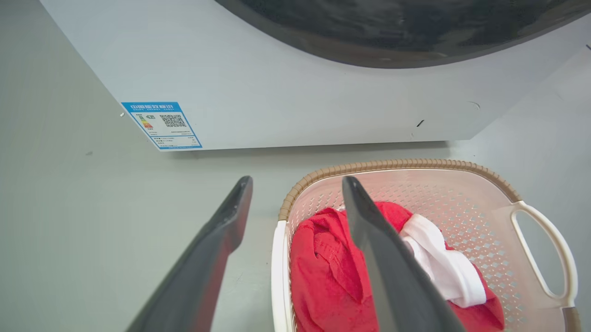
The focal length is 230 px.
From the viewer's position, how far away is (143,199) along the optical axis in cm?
36.2

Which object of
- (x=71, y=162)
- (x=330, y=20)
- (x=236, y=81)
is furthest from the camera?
(x=71, y=162)

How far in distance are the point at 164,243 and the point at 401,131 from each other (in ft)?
1.37

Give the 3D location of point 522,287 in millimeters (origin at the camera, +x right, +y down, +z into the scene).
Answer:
(263, 128, 247)

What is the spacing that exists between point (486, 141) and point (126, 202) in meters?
0.75

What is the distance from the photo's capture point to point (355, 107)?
317 mm

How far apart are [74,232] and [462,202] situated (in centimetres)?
56.2

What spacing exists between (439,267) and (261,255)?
23.5cm

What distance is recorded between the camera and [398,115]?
340 millimetres

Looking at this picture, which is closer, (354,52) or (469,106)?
(354,52)

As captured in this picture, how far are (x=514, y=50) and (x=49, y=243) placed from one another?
2.177 feet

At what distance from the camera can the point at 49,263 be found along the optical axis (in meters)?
0.30

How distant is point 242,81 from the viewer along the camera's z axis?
26.3 centimetres

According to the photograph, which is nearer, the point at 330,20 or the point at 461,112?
the point at 330,20

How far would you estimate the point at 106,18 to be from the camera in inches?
7.39

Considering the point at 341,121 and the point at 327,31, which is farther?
the point at 341,121

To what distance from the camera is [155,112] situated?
29.6cm

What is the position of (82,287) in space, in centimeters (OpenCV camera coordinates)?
(-29.3, 15.2, 29.3)

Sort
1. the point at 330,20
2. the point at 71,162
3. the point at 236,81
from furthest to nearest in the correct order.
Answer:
the point at 71,162
the point at 236,81
the point at 330,20

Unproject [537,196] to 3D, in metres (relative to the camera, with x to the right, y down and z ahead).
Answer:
(0.569, 0.045, 0.505)

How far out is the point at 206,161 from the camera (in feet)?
1.35

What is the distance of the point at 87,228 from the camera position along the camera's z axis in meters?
0.33

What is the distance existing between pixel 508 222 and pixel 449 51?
217 millimetres
